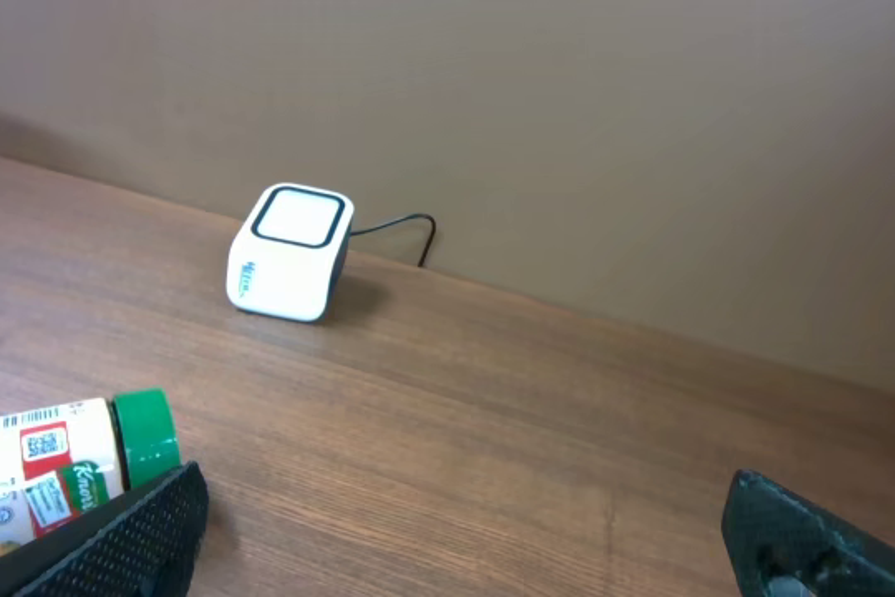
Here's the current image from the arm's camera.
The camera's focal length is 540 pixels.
What distance is the green lid from the camera at? Use meters.

0.255

To grasp the white barcode scanner, what opening width is needed? Use meters.

0.093

